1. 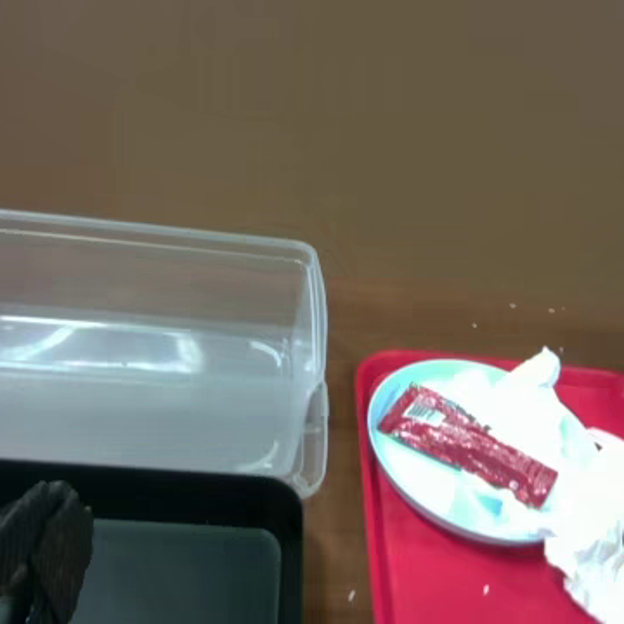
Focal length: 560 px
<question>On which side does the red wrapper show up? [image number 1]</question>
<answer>Right</answer>
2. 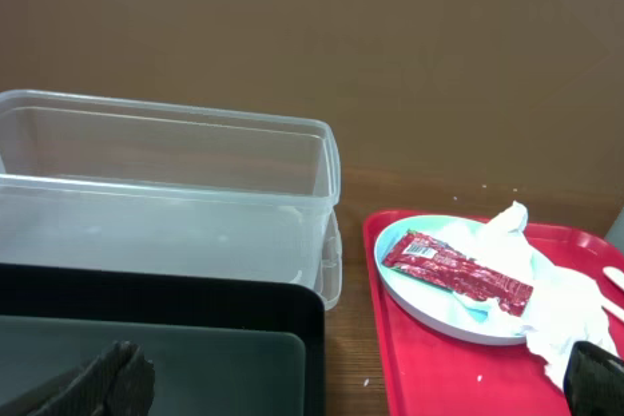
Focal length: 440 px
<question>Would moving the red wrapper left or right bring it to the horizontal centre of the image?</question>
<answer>Left</answer>
